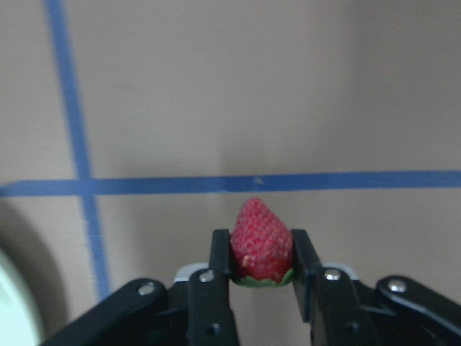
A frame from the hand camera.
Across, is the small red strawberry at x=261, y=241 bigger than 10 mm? Yes
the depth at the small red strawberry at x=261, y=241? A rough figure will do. 13 cm
